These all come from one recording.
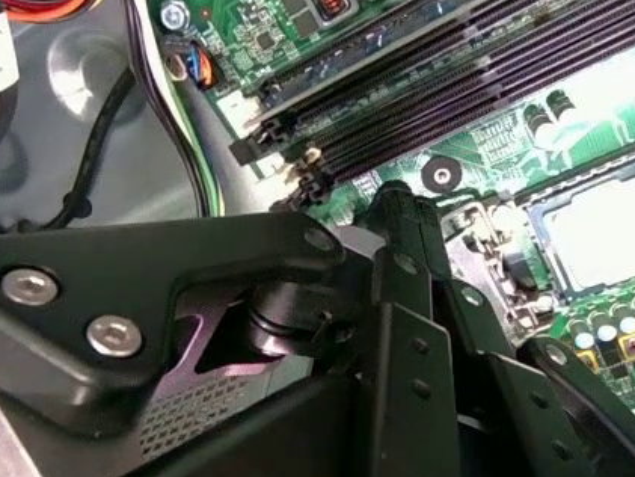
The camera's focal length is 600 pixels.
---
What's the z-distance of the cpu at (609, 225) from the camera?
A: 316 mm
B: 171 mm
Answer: B
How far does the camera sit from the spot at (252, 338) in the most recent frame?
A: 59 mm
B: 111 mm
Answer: B
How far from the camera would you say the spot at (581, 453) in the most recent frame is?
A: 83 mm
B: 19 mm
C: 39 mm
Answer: A
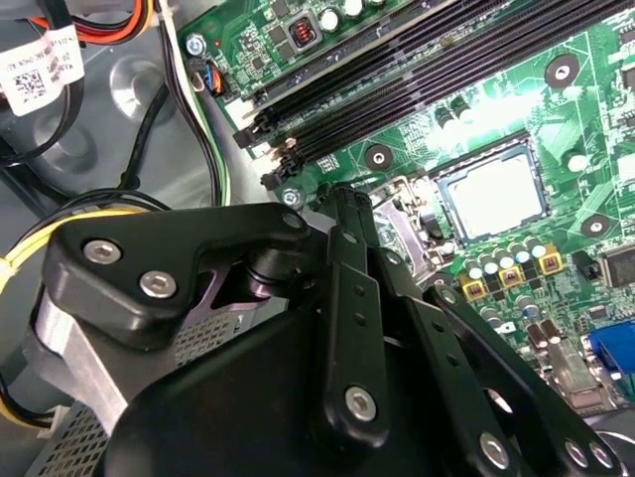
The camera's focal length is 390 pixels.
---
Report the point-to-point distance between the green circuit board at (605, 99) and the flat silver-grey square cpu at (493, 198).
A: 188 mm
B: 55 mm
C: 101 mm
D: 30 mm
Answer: B
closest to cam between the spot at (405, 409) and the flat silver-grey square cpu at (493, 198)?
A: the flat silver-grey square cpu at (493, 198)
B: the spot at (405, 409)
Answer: B
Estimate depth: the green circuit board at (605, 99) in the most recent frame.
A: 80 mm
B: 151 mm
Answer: B
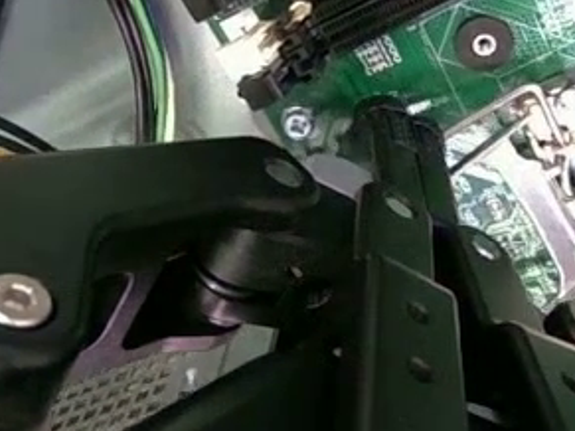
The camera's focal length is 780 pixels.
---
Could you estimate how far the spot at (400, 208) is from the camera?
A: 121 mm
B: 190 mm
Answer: A
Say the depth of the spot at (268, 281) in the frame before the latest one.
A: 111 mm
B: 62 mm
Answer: A
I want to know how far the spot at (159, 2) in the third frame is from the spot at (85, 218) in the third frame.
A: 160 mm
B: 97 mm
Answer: B
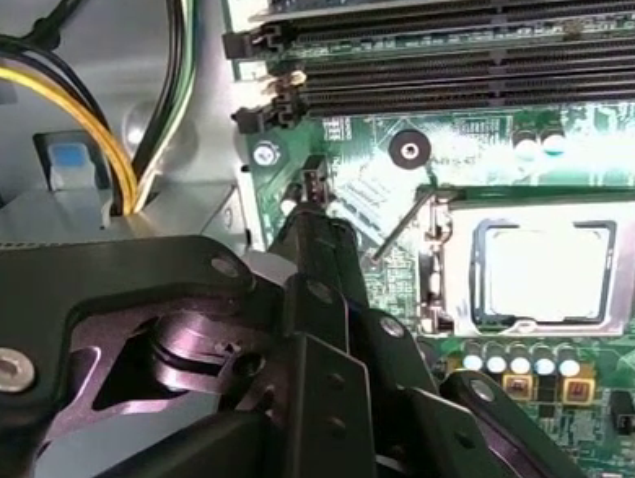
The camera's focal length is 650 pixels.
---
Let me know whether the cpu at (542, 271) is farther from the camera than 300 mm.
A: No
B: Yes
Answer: A
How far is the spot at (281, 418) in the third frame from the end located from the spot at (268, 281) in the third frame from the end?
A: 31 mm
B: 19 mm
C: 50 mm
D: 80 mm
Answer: C
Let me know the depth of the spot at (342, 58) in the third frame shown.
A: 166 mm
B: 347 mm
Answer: A
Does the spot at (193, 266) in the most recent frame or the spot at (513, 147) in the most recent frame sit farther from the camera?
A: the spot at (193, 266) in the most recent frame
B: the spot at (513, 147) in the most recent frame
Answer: B
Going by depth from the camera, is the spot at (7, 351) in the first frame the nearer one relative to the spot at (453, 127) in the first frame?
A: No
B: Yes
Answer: B
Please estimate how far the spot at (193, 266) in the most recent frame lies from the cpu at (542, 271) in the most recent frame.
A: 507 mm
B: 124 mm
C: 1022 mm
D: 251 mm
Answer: B
